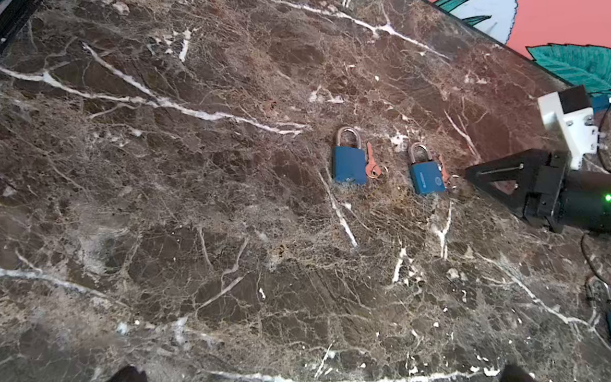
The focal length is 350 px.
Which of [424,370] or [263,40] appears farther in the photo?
[263,40]

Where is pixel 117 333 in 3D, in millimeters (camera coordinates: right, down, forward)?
(-149, 105, 289)

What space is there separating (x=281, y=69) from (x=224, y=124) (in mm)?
98

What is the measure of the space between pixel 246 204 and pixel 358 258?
0.128 metres

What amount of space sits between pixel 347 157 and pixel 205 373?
0.236 meters

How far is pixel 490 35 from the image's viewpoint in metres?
0.589

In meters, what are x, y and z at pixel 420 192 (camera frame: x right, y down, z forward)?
(0.136, 0.002, 0.409)

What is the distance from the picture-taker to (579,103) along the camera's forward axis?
0.355m

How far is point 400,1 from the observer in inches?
20.09

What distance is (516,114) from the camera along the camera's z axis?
1.695ft

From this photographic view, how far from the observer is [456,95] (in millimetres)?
488

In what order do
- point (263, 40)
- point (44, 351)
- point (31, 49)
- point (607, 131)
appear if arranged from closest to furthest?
1. point (44, 351)
2. point (31, 49)
3. point (263, 40)
4. point (607, 131)

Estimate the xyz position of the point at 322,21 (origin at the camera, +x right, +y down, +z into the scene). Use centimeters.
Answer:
(2.4, -20.7, 45.3)

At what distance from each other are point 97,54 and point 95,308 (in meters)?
0.223

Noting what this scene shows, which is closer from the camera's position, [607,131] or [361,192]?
[361,192]

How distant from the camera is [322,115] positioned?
41.0 cm

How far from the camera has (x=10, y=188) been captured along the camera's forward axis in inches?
11.67

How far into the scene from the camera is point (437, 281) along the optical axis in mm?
391

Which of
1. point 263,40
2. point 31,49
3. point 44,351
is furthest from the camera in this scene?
point 263,40

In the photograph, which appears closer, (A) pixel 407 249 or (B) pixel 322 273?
(B) pixel 322 273

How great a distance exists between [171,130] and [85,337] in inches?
7.10

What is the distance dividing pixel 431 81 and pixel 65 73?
42.7 centimetres

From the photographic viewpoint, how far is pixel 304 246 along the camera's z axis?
1.170 ft
